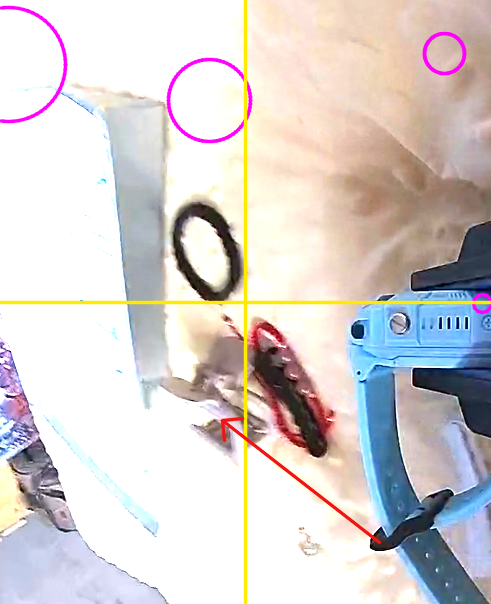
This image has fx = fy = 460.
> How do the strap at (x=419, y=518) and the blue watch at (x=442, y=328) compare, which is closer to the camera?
the blue watch
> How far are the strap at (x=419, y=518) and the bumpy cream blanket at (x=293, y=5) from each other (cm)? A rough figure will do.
around 17cm
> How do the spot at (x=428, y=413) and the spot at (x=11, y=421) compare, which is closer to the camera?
the spot at (x=428, y=413)
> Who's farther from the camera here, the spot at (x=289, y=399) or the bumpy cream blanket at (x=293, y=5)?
the spot at (x=289, y=399)
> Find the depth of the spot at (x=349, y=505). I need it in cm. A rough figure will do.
around 20cm
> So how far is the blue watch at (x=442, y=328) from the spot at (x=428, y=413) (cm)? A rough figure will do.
around 7cm
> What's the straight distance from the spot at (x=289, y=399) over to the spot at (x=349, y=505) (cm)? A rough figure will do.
around 6cm
